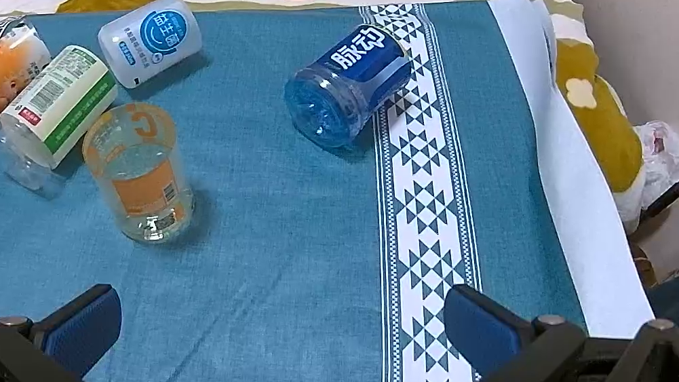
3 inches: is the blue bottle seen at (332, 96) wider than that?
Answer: no
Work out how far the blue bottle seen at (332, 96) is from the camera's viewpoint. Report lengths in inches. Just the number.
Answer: 13.5
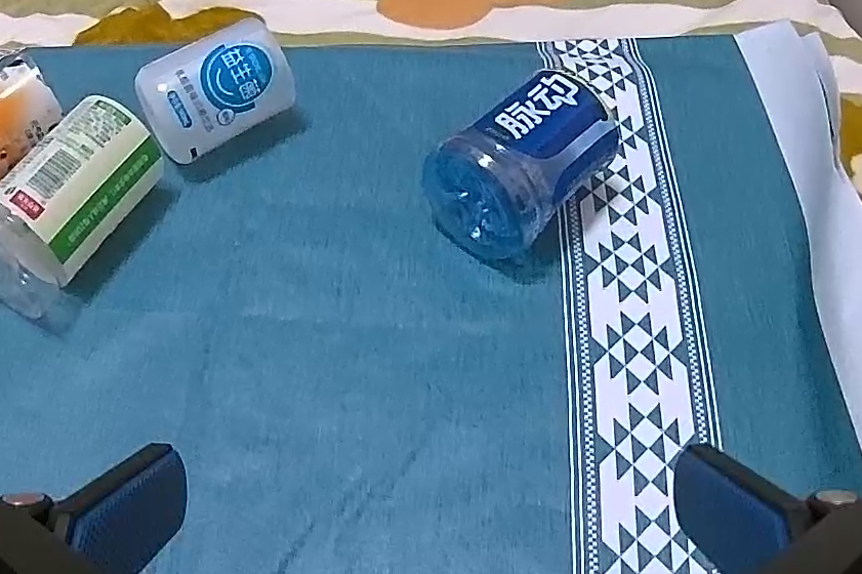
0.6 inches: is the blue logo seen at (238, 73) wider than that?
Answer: yes
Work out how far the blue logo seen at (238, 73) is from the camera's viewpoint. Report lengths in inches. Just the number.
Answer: 15.1
